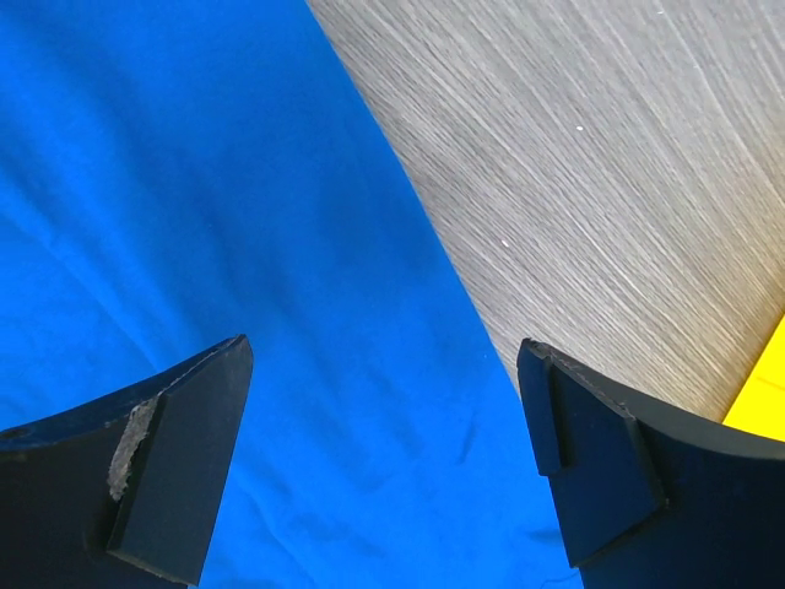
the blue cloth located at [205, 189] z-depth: 0.182 m
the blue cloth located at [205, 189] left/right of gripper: left
